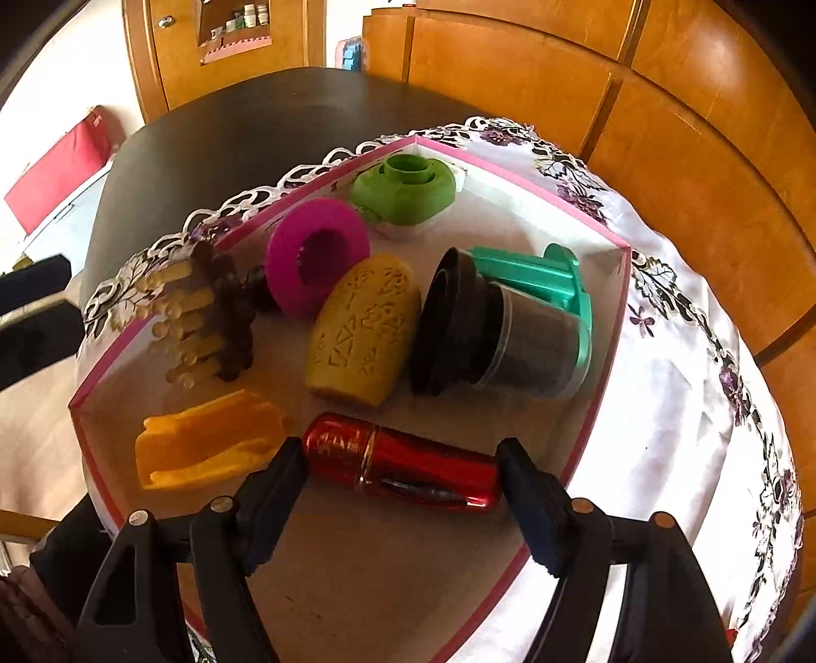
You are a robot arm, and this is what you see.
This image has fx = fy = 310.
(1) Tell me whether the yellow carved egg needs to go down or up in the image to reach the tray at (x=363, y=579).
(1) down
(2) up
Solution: 1
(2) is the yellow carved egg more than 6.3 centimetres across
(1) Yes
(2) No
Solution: 2
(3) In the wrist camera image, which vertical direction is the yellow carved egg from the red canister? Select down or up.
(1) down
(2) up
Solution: 2
